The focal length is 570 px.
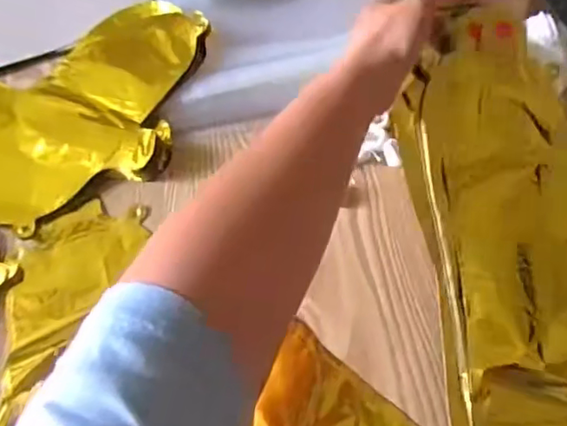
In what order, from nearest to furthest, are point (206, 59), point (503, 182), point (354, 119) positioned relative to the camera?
point (354, 119)
point (503, 182)
point (206, 59)

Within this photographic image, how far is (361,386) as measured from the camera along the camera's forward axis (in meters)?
0.39

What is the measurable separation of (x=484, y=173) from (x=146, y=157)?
0.900 ft

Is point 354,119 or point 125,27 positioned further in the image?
point 125,27

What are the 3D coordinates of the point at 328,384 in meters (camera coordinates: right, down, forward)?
(0.031, 0.111, 0.391)

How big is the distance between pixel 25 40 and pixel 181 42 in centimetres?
22.4

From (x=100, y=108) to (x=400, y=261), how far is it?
29.8cm

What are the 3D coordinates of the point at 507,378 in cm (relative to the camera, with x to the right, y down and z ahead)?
(14.2, 10.3, 36.4)

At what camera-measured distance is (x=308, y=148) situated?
0.31m

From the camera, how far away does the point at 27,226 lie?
1.545 feet

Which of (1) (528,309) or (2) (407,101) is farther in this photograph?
(2) (407,101)

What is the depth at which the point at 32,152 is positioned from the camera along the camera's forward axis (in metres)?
0.52

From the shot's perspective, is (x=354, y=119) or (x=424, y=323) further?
(x=424, y=323)

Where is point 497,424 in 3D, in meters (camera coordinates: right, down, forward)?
(0.131, 0.128, 0.356)

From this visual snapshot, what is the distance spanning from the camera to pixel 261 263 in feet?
0.96

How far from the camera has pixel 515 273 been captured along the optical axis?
39.8 centimetres

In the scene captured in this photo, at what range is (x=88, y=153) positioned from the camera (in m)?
0.50

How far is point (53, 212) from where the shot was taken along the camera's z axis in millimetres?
477

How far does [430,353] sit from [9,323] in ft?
0.97

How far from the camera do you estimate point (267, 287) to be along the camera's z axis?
0.971ft

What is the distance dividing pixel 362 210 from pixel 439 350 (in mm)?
122

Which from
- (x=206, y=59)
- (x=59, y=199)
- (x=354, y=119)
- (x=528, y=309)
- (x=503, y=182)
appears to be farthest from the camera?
(x=206, y=59)

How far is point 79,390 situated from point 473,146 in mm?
341
